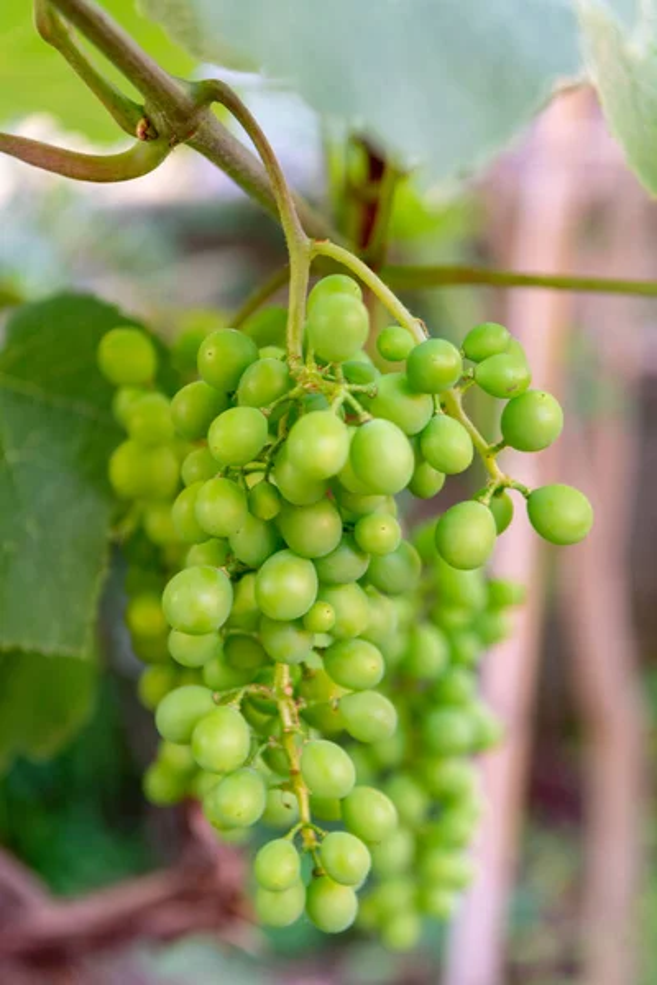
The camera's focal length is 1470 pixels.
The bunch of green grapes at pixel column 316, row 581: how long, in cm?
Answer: 14.8
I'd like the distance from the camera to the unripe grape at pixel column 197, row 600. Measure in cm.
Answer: 32.1
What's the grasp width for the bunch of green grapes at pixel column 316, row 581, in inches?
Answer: 4.0
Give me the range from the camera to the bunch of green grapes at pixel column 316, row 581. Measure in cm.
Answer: 32.4
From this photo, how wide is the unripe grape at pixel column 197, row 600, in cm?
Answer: 1.5
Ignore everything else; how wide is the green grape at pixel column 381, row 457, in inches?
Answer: 0.5
